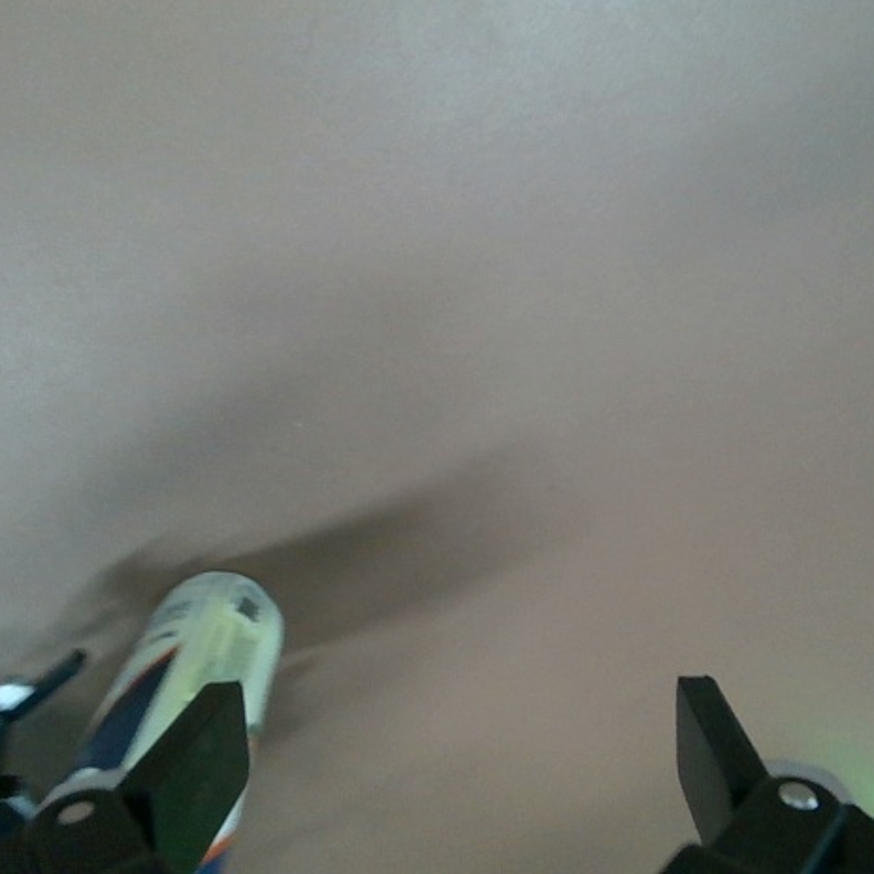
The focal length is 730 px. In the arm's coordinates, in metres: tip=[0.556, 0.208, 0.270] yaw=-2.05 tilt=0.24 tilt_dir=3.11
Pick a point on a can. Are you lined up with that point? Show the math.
Can: at (189, 669)
Spot straight below the gripper: (436, 376)
Offset right in the image ~ -0.129 m
Offset up in the image ~ -0.117 m
Image right, in the arm's axes = (cos(yaw), sin(yaw)) = (cos(-2.05), sin(-2.05)) = (-0.461, -0.887)
Image up, in the arm's axes = (-sin(yaw), cos(yaw)) = (0.887, -0.461)
Move = offset right * image right + offset up * image up = -0.129 * (-0.461, -0.887) + (-0.117) * (0.887, -0.461) = (-0.044, 0.168) m
Target = tip + move = (0.556, 0.208) + (-0.044, 0.168) = (0.512, 0.376) m
Length of the move = sqrt((-0.044)**2 + 0.168**2) = 0.174 m
Lined up (within 0.02 m)? 0.174 >= 0.02, so no
